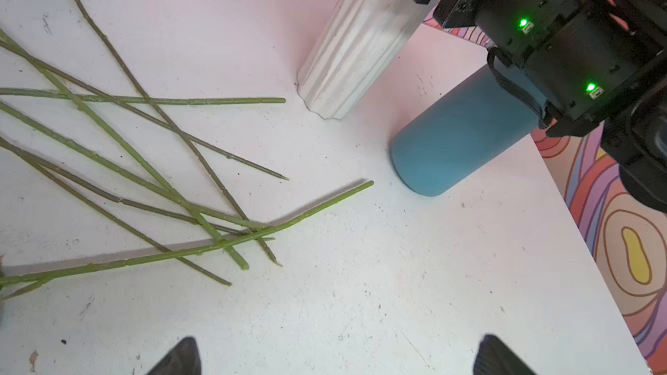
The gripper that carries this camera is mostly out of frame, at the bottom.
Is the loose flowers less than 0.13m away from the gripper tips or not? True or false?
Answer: false
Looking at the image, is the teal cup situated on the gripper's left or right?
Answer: right
